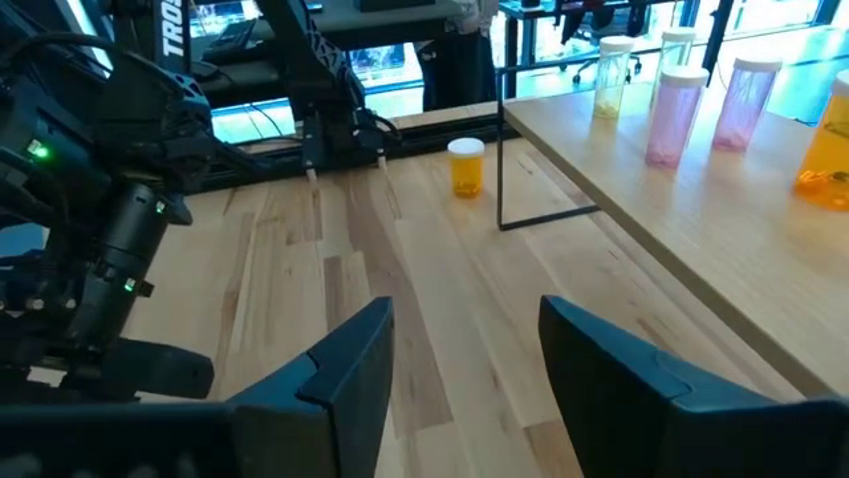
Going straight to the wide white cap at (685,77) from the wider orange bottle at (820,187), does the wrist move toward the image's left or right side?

left

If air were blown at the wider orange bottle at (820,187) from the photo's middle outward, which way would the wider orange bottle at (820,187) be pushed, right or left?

right

